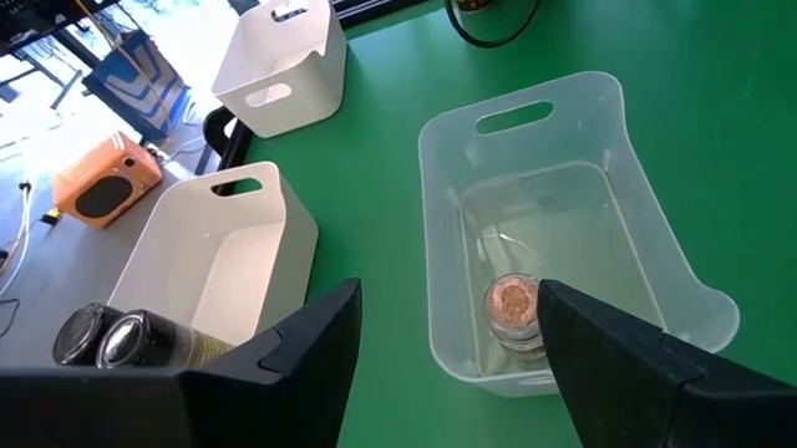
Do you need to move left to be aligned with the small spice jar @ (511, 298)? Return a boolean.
false
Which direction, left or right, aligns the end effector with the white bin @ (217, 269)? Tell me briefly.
Going by the photo, left.
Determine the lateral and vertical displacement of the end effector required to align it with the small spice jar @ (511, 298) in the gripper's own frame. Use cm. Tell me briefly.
It's 5.2 cm right and 6.2 cm down.
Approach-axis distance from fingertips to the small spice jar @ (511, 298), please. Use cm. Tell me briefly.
About 10.9 cm along the axis.
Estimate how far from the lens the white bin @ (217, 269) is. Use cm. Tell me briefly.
The camera is 41.9 cm from the white bin @ (217, 269).
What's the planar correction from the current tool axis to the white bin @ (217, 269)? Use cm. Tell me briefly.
Move 20.4 cm left and 12.8 cm down.
